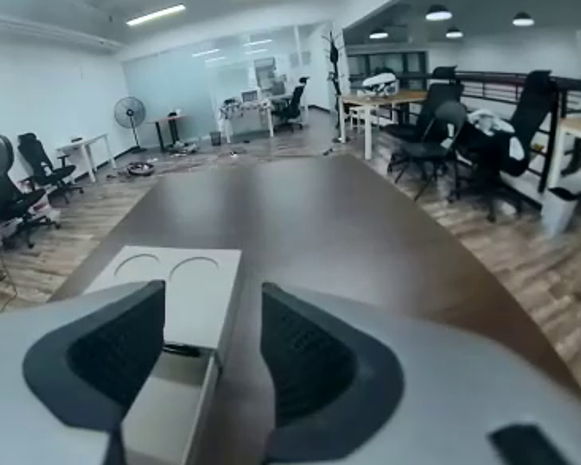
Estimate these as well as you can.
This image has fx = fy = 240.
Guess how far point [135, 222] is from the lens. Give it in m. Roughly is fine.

0.6 m

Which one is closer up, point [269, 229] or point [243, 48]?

Point [269, 229]

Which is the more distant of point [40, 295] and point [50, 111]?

Point [50, 111]

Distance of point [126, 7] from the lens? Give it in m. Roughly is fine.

2.7 m

